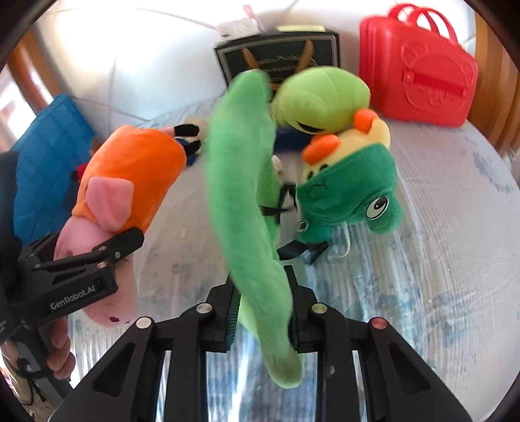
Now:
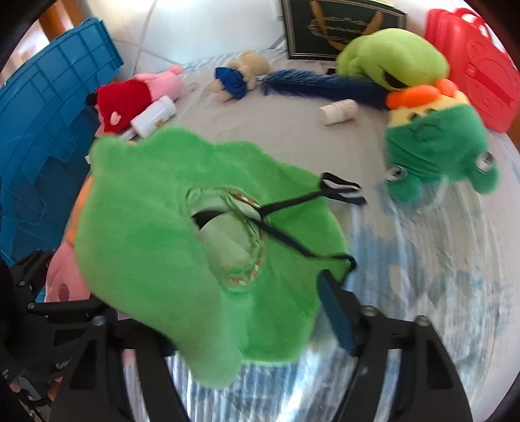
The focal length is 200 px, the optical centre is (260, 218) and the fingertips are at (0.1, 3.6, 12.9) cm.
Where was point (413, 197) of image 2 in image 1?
[323, 241]
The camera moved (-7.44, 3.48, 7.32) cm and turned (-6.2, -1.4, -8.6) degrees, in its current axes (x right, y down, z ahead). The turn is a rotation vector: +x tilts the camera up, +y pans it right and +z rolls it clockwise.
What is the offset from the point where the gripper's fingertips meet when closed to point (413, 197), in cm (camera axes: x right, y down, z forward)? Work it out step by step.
Same point in image 1: (323, 241)
Lens distortion: too large to triangulate
Depth ≈ 15.6 cm
Right of the camera ≈ 15.3 cm
Down from the camera ≈ -2.1 cm
Offset = (right, down, depth) - fingertips = (15.3, -2.1, 15.6) - (0.1, 3.6, 12.9) = (15.2, -5.7, 2.7) cm
Between the fingers? no
